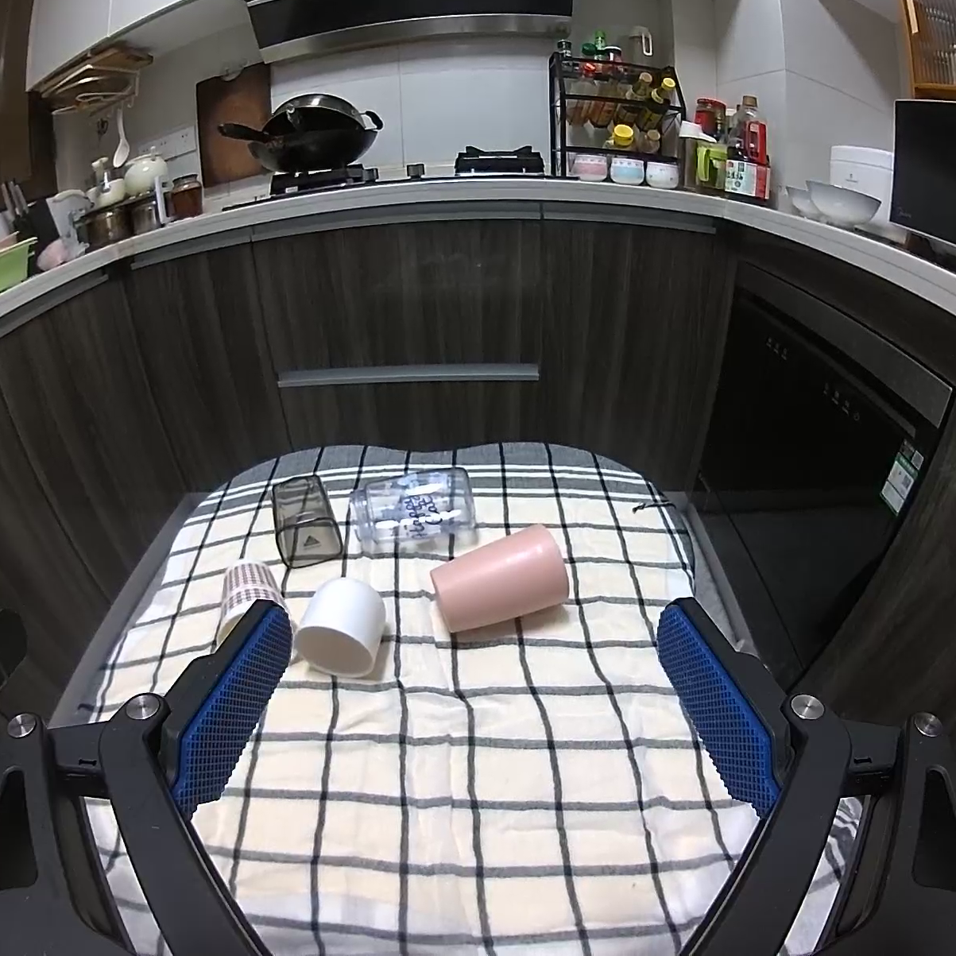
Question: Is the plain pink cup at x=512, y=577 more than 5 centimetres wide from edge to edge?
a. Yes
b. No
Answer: a.

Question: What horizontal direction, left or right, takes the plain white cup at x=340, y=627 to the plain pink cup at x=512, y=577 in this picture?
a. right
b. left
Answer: a.

